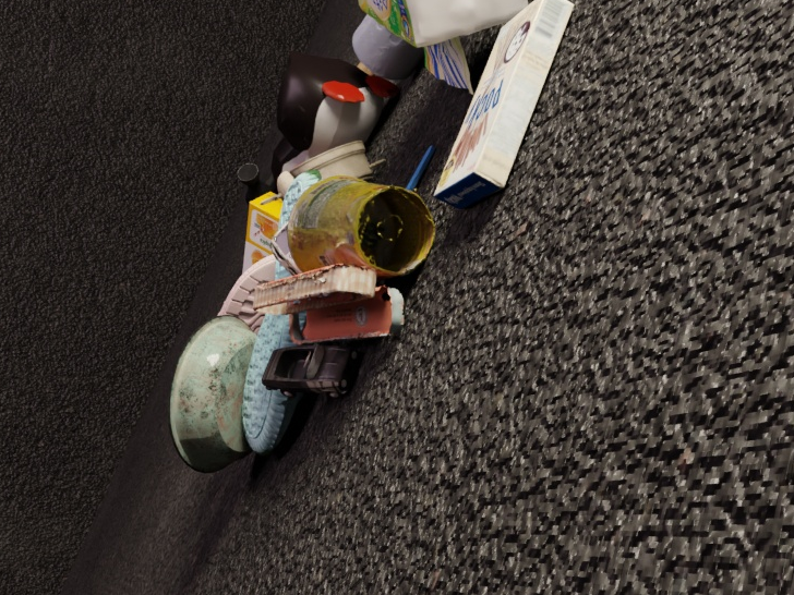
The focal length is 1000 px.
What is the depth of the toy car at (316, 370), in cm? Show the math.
Opposite edges: (266, 365), (357, 374)
Real size ≈ 7.5 cm
Size in the image = sqrt((357 - 266)^2 + (374 - 365)^2) = 91 px
Depth = focal length * real size / size in the image = 1000 * 7.5 / 91 = 82.4 cm
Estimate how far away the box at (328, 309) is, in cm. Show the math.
Opposite edges: (255, 310), (403, 297)
Real size ≈ 11.9 cm
Size in the image = sqrt((403 - 255)^2 + (310 - 297)^2) = 149 px
Depth = focal length * real size / size in the image = 1000 * 11.9 / 149 = 79.9 cm
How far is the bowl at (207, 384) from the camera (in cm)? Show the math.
Opposite edges: (215, 316), (207, 472)
Real size ≈ 15.6 cm
Size in the image = sqrt((215 - 207)^2 + (472 - 316)^2) = 156 px
Depth = focal length * real size / size in the image = 1000 * 15.6 / 156 = 100.0 cm
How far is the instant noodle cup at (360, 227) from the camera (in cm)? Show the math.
Opposite edges: (287, 221), (434, 232)
Real size ≈ 11.9 cm
Size in the image = sqrt((434 - 287)^2 + (232 - 221)^2) = 147 px
Depth = focal length * real size / size in the image = 1000 * 11.9 / 147 = 81.0 cm
